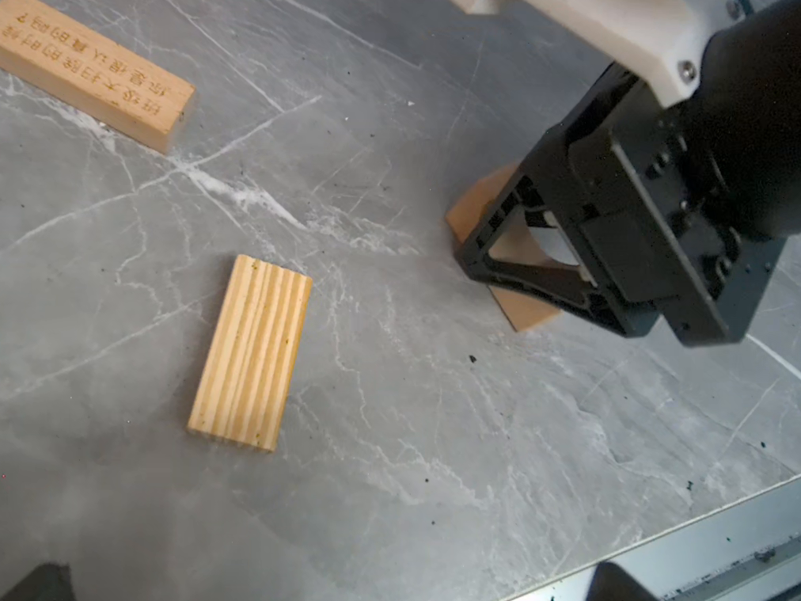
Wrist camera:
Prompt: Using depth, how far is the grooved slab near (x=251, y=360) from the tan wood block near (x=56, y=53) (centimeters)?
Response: About 12.9 centimeters, straight-line.

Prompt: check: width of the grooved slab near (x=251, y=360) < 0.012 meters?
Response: no

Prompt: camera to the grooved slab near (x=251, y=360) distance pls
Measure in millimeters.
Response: Looks like 181 millimeters.

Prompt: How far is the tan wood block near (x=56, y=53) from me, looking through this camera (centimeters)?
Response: 19.7 centimeters or so.

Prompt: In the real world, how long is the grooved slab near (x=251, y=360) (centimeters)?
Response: Estimated 5.9 centimeters.

